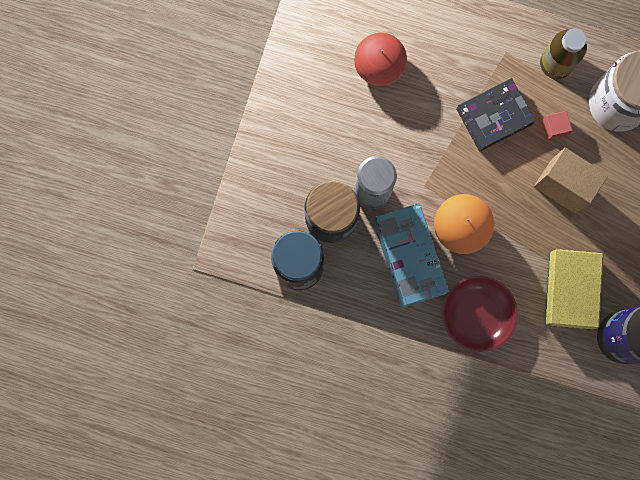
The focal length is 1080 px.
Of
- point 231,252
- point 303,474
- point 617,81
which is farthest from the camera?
point 303,474

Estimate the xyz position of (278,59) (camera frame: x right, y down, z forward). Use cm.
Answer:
(-6.1, -26.7, 160.0)

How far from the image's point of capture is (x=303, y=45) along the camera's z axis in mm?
1603

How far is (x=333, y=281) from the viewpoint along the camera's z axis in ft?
5.12

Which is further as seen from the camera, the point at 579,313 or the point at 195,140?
the point at 195,140

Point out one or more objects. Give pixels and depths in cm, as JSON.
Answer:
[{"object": "can", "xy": [375, 182], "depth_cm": 144.2}, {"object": "jar", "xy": [298, 260], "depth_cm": 141.0}]

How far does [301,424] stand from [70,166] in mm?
774

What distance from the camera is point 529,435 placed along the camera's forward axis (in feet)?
7.75

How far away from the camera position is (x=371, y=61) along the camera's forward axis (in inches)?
60.29

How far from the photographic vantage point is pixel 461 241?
149.8 centimetres

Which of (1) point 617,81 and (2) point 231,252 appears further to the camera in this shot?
(2) point 231,252

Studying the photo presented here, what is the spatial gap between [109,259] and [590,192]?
1256 mm

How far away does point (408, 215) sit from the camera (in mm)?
1505

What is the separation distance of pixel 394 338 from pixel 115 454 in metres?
0.66

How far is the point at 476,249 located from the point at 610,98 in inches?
10.86

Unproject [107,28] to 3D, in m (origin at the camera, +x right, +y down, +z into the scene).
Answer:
(-0.486, -0.484, 2.473)

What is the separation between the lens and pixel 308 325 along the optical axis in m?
2.39

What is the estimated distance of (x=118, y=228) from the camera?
241.7cm
